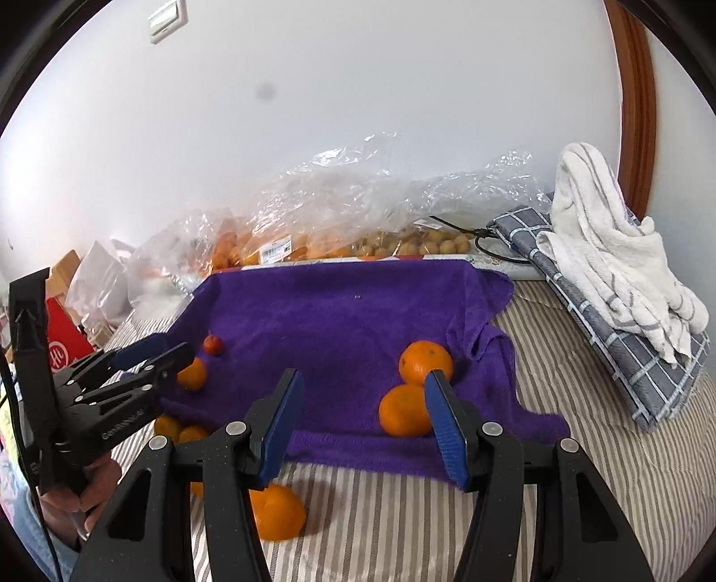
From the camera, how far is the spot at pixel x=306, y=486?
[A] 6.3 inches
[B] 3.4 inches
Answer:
[A]
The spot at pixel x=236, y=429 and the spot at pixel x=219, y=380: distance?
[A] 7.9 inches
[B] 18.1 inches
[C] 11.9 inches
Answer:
[A]
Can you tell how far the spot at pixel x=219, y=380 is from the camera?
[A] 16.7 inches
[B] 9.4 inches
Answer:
[B]
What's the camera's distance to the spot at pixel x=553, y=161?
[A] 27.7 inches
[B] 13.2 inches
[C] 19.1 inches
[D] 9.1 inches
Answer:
[B]
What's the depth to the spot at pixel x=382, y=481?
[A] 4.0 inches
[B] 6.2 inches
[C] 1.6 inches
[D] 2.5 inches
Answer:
[B]
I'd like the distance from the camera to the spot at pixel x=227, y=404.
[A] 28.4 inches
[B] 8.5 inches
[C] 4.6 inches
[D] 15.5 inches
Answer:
[B]
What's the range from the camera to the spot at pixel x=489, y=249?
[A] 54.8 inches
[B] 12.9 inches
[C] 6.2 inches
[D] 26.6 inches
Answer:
[B]
